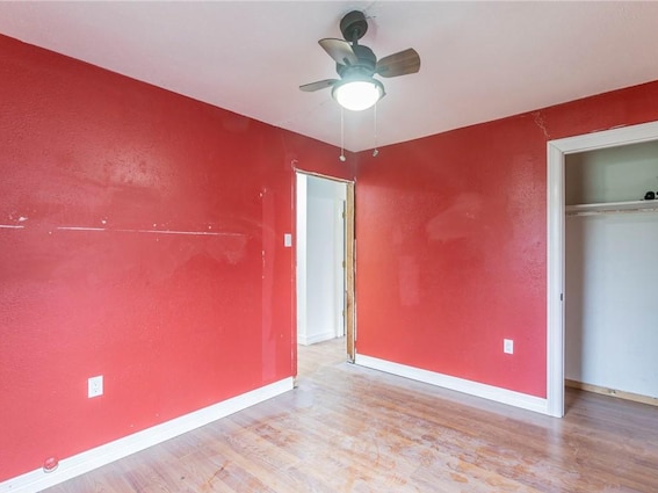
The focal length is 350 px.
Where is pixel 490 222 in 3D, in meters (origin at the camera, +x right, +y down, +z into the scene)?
(1.39, -0.21, 2.92)

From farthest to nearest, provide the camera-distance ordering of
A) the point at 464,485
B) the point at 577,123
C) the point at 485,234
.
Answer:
1. the point at 485,234
2. the point at 577,123
3. the point at 464,485

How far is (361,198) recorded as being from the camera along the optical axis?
392 cm

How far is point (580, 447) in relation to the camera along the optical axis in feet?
7.09

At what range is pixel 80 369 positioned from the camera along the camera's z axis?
208 cm

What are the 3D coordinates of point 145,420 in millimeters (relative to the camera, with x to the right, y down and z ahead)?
(-1193, 1139, 2332)

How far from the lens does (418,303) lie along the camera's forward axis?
11.2ft

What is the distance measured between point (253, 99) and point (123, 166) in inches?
39.1

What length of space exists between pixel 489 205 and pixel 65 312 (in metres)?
3.09

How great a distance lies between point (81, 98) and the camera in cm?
210

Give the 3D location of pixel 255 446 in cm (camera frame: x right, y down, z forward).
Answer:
(-47, 131, 230)

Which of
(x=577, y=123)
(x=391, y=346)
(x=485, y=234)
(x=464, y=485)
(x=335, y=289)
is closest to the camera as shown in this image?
(x=464, y=485)

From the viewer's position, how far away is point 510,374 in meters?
2.81

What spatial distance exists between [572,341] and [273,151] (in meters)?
3.28

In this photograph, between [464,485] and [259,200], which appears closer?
[464,485]

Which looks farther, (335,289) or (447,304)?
(335,289)

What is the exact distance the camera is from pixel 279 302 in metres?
3.13

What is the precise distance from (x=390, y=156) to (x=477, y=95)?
1277 millimetres

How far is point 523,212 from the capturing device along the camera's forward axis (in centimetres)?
274

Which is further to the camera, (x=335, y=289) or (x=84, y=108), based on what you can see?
(x=335, y=289)

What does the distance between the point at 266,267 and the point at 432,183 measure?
68.8 inches

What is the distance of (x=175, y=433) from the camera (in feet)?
8.05

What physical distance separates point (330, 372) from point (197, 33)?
10.1 ft
